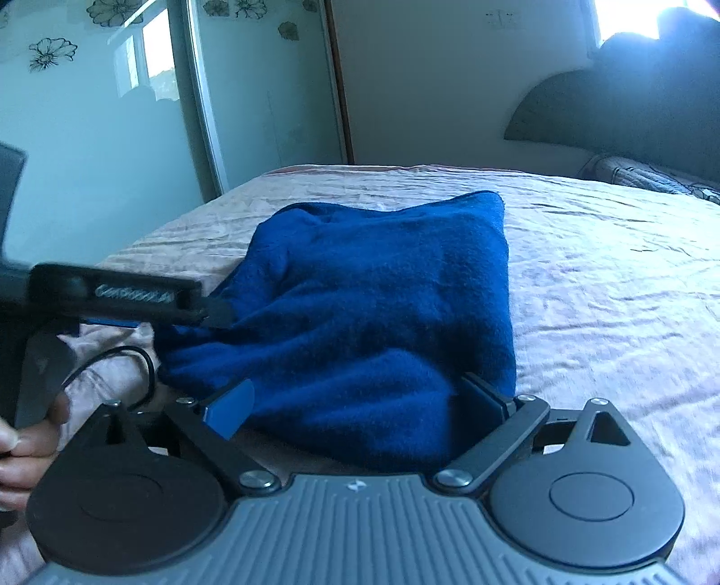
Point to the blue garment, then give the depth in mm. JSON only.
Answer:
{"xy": [387, 315], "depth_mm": 173}

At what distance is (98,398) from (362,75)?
1.55m

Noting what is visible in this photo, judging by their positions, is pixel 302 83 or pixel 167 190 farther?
pixel 302 83

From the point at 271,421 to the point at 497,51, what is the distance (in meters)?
1.45

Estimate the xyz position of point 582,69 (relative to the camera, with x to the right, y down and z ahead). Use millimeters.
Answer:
(853, -883, 826)

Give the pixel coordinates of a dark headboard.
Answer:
(630,108)

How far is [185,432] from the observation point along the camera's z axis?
0.07m

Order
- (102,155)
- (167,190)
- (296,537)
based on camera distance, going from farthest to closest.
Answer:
(167,190) → (102,155) → (296,537)

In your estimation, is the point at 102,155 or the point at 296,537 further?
the point at 102,155

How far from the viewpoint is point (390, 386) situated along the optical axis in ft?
0.44

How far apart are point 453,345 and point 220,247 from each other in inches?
12.40

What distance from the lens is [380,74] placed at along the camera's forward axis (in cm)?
123.3

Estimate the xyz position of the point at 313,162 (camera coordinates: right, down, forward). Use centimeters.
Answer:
(-18.6, -59.1, 133.2)

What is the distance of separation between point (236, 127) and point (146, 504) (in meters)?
1.14

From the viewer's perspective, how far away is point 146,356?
206mm

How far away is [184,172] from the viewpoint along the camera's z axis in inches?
32.75

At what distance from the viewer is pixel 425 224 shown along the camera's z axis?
0.703ft

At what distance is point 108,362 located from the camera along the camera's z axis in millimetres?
207

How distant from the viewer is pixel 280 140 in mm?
1130
